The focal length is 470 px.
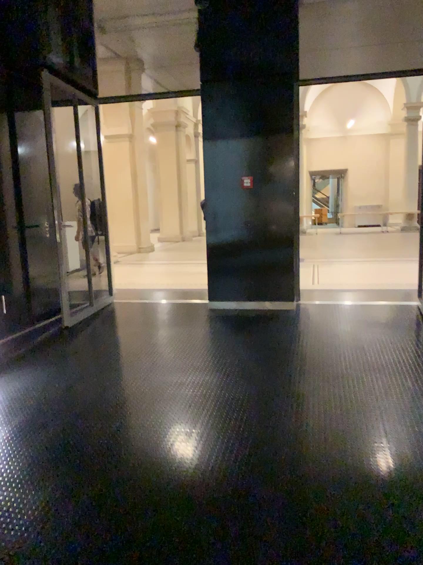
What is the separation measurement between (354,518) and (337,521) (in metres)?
0.08

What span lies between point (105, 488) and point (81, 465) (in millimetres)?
268

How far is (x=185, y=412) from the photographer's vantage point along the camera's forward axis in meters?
3.11

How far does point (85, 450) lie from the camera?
2.73 metres

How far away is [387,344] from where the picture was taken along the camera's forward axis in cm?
415

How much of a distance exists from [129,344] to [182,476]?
7.43ft

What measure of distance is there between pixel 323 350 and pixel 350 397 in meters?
0.89

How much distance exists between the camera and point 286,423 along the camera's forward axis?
2.92m

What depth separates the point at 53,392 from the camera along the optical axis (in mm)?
3533

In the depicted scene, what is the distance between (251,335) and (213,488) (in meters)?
2.30

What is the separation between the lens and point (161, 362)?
404cm

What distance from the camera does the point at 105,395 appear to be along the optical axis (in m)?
3.45

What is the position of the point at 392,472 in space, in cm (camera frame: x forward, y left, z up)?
(240, -92, -98)

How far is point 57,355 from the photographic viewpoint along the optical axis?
4.44 metres

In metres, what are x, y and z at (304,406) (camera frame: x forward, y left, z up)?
(3.12, -0.61, -0.83)

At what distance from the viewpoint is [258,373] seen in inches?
145

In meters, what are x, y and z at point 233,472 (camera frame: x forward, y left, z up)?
(2.46, -0.11, -1.00)

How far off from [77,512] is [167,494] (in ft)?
1.41
